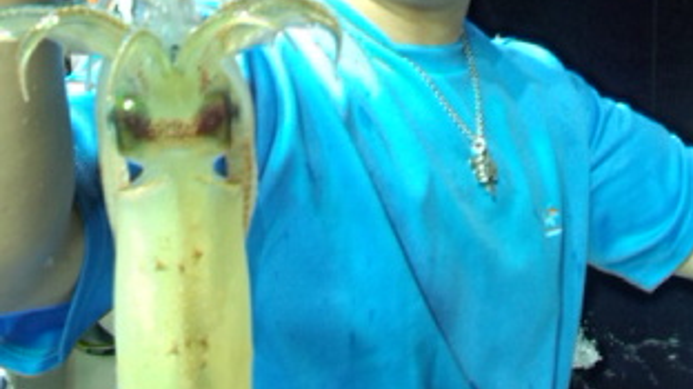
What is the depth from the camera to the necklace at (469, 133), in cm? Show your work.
Edge pixels: (463, 47), (497, 180)
Actual size across the view ≈ 10.2 cm
Apparent size = √((497 − 463)² + (180 − 47)²) = 137 px
Focal length ≈ 1060 px
Depth = focal length × actual size ÷ apparent size = 1060 × 10.2 ÷ 137 = 78.9 cm
